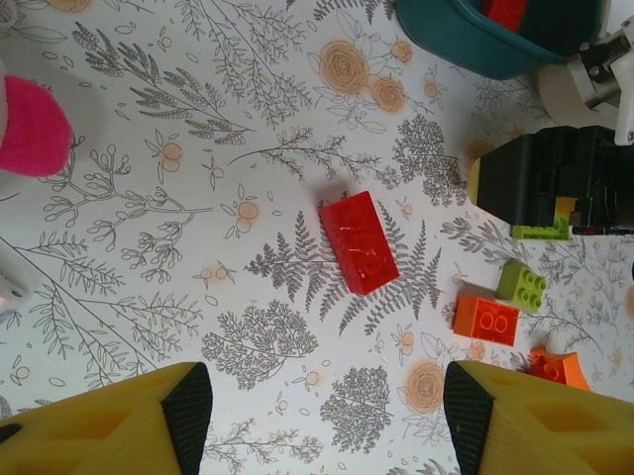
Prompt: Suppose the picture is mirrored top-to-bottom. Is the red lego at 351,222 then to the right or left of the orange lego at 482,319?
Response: left

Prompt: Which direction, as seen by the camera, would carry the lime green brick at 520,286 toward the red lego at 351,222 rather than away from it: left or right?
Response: left

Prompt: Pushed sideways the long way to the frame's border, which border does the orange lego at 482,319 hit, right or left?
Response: left

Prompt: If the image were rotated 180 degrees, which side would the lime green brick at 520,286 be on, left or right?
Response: left

